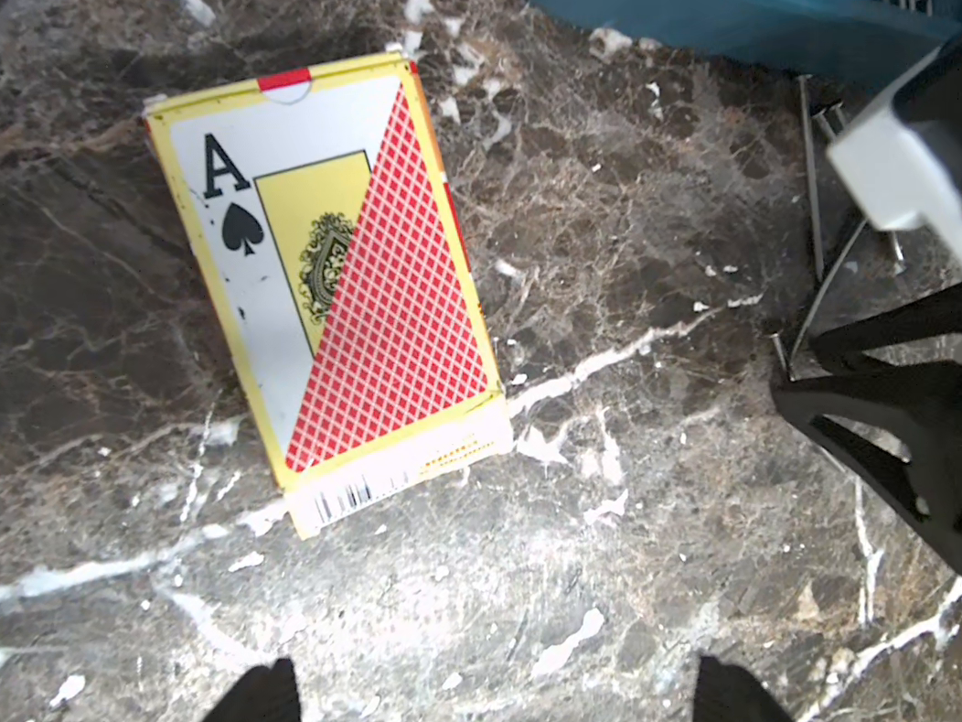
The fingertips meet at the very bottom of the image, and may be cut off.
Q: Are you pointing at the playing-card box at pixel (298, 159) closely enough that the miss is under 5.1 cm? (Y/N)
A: N.
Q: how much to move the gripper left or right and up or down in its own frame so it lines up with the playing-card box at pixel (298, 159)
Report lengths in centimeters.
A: left: 5.0 / up: 5.7
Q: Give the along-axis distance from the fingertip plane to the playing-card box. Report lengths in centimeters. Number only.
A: 9.3
